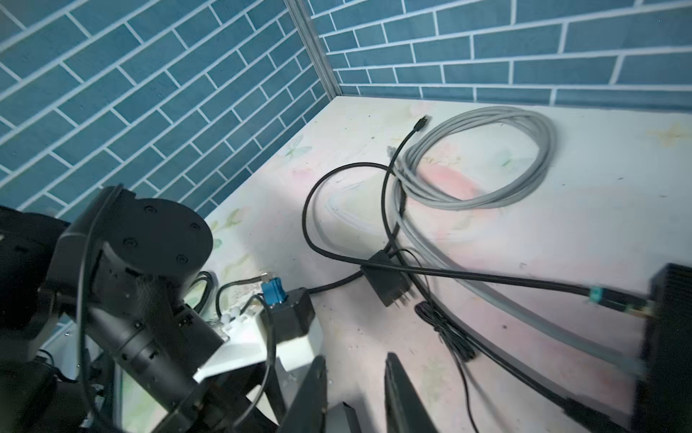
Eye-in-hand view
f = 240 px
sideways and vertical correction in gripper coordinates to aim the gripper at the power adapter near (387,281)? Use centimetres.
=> 4.2 cm to the right and 8.3 cm down
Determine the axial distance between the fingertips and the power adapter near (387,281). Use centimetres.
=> 15.0 cm
